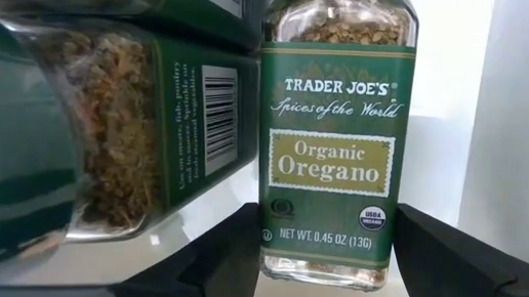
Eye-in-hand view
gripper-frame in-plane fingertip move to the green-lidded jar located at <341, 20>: right 0.0 centimetres, up 6.0 centimetres
